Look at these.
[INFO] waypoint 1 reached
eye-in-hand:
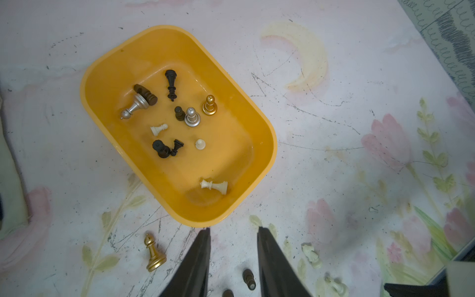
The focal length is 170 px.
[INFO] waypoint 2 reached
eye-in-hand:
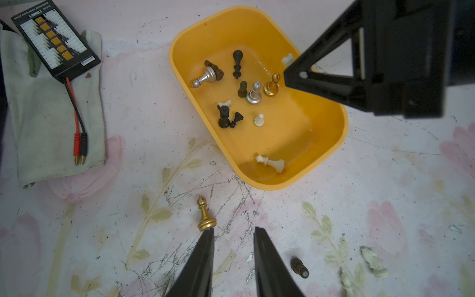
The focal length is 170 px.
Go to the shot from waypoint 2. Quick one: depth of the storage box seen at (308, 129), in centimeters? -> Approximately 27.0cm
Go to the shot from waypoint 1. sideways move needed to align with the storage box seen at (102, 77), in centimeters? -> 17.4cm to the left
